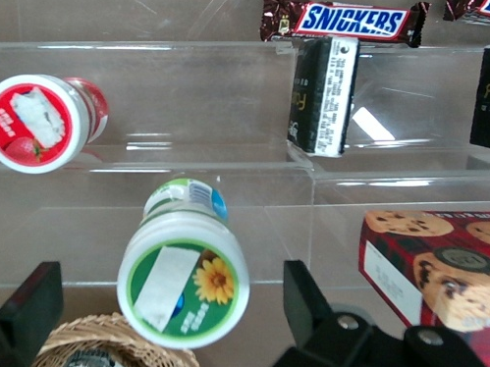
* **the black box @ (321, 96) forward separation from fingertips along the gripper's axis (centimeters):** 9.0
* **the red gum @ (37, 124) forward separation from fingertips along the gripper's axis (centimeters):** 5.5
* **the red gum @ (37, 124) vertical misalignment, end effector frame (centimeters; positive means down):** -5.3
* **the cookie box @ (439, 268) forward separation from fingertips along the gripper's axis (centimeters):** 1.5
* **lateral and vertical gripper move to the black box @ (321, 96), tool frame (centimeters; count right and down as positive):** 8.6, -6.7
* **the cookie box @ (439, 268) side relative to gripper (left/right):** right
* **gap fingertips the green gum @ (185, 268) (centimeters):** 0.5
